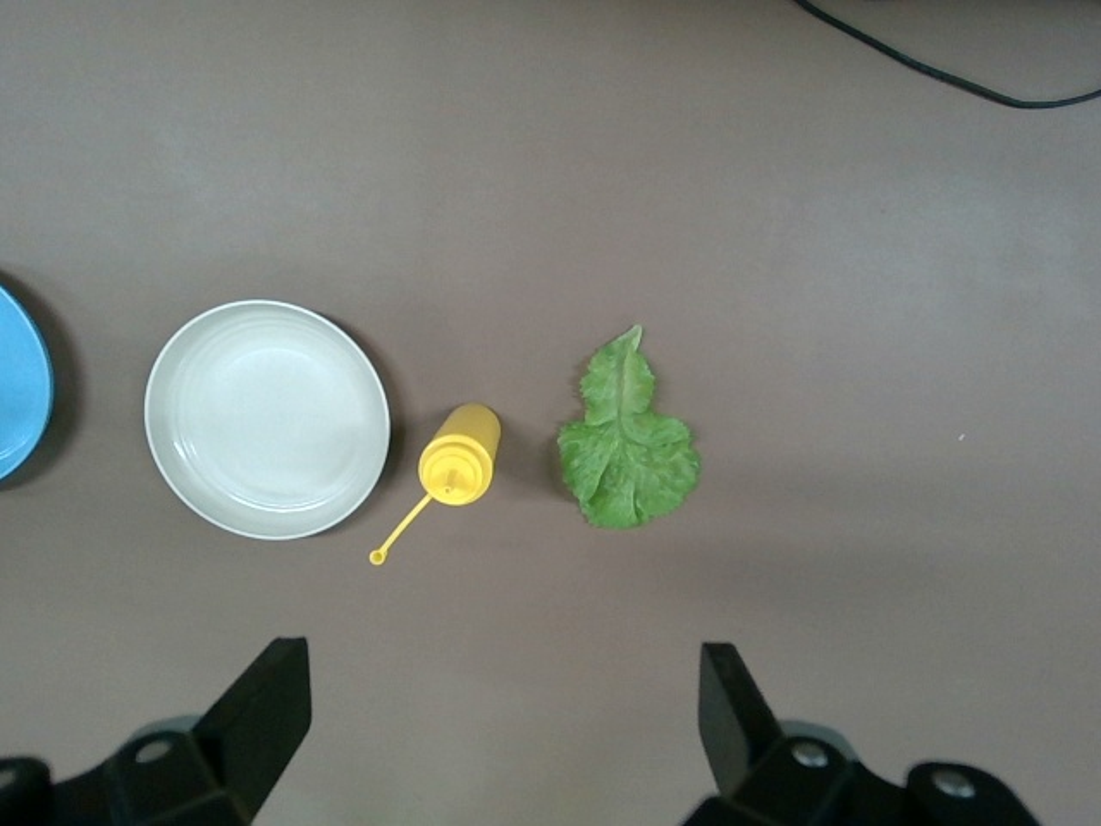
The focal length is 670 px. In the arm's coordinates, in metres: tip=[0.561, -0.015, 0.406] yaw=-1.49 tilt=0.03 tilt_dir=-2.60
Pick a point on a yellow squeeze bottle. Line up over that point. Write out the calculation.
Yellow squeeze bottle: pixel (456, 460)
Where the gripper would land: (532, 419)
Offset right in the image ≈ -0.045 m
Offset up in the image ≈ -0.003 m
Image right, in the arm's axes = (cos(yaw), sin(yaw)) = (cos(-1.49), sin(-1.49)) = (0.081, -0.997)
Image up, in the arm's axes = (-sin(yaw), cos(yaw)) = (0.997, 0.081)
Move = offset right · image right + offset up · image up = -0.045 · (0.081, -0.997) + (-0.003) · (0.997, 0.081) = (-0.007, 0.045) m
New position = tip + move = (0.561, -0.015) + (-0.007, 0.045) = (0.554, 0.030) m
Distance to move = √((-0.007)² + 0.045²) = 0.046 m
Lined up already (within 0.02 m)? 0.046 ≥ 0.02, so no
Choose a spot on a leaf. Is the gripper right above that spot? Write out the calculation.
Leaf: pixel (628, 456)
Where the gripper would land: (532, 419)
Offset right in the image ≈ 0.081 m
Offset up in the image ≈ -0.031 m
Image right, in the arm's axes = (cos(yaw), sin(yaw)) = (cos(-1.49), sin(-1.49)) = (0.081, -0.997)
Image up, in the arm's axes = (-sin(yaw), cos(yaw)) = (0.997, 0.081)
Move = offset right · image right + offset up · image up = 0.081 · (0.081, -0.997) + (-0.031) · (0.997, 0.081) = (-0.024, -0.083) m
New position = tip + move = (0.561, -0.015) + (-0.024, -0.083) = (0.537, -0.098) m
Distance to move = √((-0.024)² + (-0.083)²) = 0.086 m
Lined up (within 0.02 m)? 0.086 ≥ 0.02, so no
